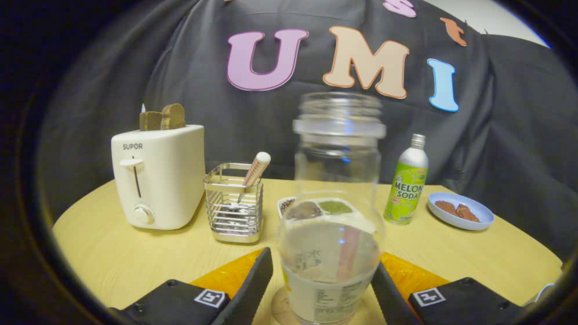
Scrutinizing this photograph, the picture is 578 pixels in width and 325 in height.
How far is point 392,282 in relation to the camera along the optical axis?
7.2cm

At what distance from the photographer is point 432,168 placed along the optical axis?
0.62 metres

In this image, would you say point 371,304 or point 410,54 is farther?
point 410,54

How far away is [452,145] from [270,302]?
34.46 inches

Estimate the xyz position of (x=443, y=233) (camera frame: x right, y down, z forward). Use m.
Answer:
(0.279, 0.148, 0.239)

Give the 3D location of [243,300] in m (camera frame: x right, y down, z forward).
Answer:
(-0.029, 0.079, 0.070)

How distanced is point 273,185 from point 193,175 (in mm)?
225

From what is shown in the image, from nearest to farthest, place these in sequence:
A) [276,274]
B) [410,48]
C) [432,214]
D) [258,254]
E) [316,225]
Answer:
[316,225]
[258,254]
[276,274]
[432,214]
[410,48]

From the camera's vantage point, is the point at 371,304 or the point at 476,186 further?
the point at 476,186

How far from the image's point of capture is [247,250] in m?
0.23

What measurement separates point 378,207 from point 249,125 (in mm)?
481

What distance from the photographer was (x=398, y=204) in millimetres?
299

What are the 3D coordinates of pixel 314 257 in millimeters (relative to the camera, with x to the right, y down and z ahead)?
(10, 52, 80)

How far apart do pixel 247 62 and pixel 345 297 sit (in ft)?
2.35

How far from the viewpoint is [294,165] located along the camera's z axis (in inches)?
25.34

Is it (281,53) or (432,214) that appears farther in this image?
(281,53)

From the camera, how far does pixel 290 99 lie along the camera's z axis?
23.37 inches

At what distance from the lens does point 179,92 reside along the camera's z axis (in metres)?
0.59

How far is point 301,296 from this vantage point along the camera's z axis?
8.8cm

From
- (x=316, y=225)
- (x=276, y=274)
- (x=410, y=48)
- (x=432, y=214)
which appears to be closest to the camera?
(x=316, y=225)

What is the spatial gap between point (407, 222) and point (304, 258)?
1.020 feet

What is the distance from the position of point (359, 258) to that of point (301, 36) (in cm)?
74.4

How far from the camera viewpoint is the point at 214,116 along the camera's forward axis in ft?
2.00
